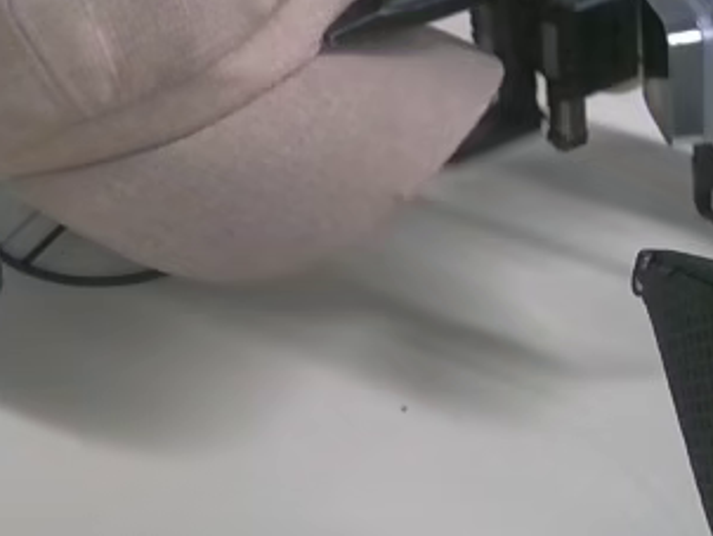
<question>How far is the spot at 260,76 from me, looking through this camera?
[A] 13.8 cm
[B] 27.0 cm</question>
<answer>B</answer>
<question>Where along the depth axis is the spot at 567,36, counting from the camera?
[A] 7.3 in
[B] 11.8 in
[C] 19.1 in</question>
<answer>B</answer>
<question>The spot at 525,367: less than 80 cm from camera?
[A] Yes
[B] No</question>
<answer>A</answer>
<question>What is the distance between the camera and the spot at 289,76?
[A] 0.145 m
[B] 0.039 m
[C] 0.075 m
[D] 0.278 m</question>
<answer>D</answer>
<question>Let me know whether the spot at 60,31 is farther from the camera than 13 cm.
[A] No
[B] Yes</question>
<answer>B</answer>
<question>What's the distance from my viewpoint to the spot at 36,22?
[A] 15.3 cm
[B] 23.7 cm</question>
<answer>B</answer>
